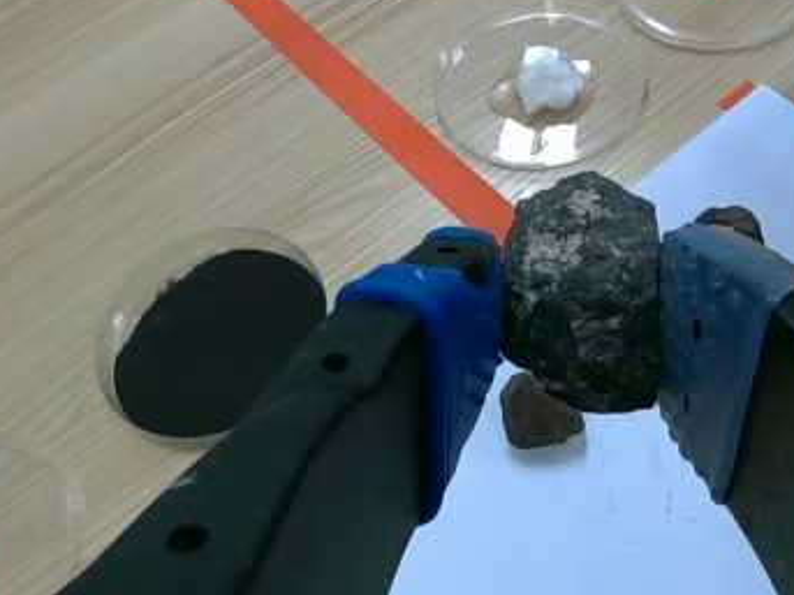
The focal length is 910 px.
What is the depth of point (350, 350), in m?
0.103
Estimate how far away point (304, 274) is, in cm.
35.4
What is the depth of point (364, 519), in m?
0.099
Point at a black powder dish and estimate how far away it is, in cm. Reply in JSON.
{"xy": [228, 316], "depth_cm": 34.7}
